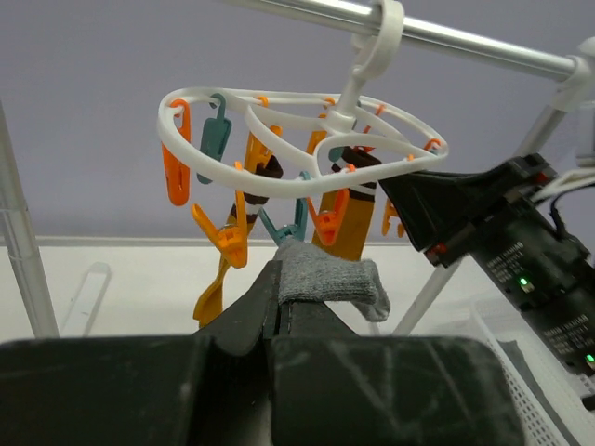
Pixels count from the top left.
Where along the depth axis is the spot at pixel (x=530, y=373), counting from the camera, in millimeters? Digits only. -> 703
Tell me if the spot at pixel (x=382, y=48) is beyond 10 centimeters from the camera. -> yes
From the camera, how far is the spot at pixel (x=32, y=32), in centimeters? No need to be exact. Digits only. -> 44
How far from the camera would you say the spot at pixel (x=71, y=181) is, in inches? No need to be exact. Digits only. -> 24
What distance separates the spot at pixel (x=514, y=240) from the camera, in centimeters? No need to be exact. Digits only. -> 25
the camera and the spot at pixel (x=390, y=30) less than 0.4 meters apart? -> yes
